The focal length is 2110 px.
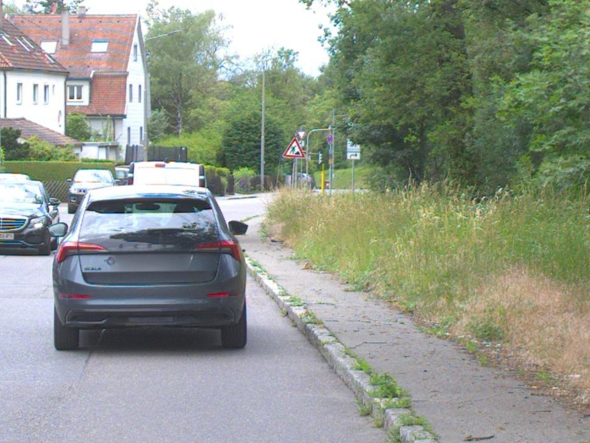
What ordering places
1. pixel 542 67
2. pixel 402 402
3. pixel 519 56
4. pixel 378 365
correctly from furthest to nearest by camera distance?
pixel 519 56
pixel 542 67
pixel 378 365
pixel 402 402

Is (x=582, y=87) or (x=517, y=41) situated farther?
(x=517, y=41)

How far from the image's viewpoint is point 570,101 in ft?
118

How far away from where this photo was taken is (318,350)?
20085 mm

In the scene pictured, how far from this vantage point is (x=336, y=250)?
3820 centimetres

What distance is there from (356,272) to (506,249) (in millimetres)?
10157

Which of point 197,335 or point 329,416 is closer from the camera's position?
point 329,416

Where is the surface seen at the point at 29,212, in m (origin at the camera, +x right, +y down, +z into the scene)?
(-5.08, -0.17, 40.16)

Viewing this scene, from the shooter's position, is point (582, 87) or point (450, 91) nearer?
point (582, 87)

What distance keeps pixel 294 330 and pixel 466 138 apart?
26.6 meters

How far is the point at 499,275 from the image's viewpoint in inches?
841

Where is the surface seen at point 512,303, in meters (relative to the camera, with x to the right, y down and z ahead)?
(2.02, 0.76, 19.68)

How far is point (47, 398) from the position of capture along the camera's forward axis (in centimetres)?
1538

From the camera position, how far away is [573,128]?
118 ft

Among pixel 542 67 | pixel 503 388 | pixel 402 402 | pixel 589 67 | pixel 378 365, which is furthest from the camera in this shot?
pixel 542 67

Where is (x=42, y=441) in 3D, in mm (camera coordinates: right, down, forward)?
(-1543, 1339, 12856)

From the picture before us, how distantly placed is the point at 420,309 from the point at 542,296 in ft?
13.9

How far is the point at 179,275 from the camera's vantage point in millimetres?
17641

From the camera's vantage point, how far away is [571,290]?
1958cm

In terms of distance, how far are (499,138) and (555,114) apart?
818 cm

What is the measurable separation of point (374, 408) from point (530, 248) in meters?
8.43

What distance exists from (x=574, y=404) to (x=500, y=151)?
98.7 feet

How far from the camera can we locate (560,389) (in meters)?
14.9
